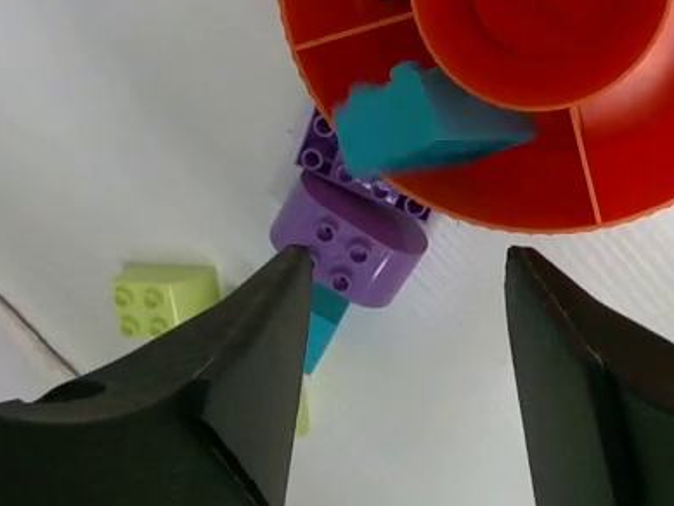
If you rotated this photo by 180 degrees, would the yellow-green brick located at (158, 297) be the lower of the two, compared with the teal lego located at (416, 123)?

no

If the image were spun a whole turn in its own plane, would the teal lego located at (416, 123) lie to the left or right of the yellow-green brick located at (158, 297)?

right

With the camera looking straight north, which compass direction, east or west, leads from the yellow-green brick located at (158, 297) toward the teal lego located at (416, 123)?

east

